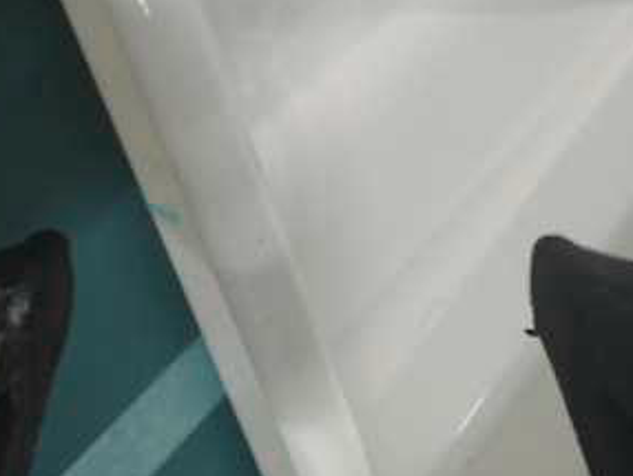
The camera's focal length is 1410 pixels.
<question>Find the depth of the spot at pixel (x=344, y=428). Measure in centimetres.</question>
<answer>16.7</answer>
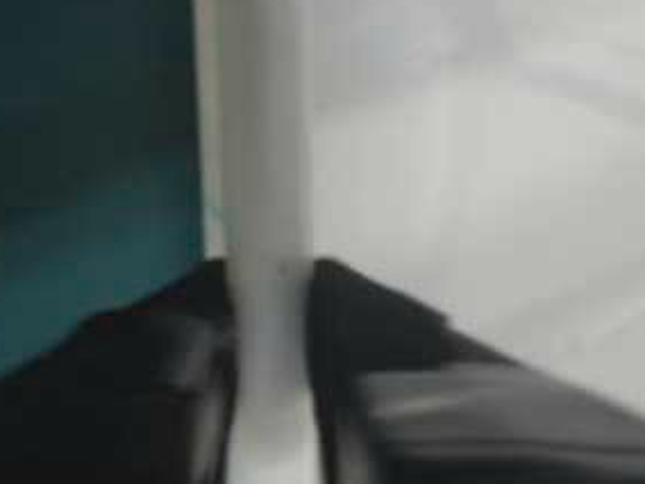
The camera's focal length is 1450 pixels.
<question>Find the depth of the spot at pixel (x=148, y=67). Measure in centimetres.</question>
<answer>15.5</answer>
